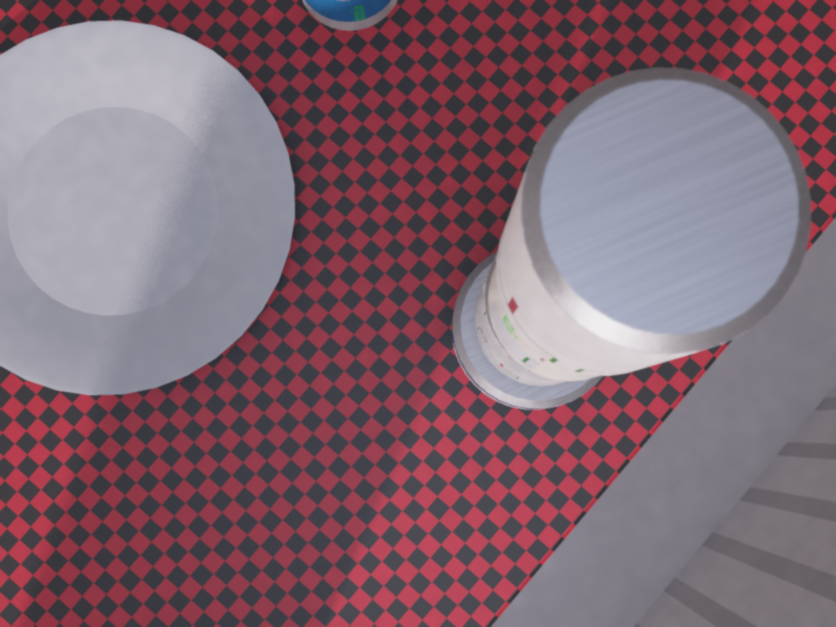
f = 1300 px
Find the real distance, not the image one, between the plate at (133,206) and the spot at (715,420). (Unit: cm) 76.5
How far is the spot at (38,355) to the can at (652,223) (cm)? 46.2
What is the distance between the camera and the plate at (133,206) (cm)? 69.6
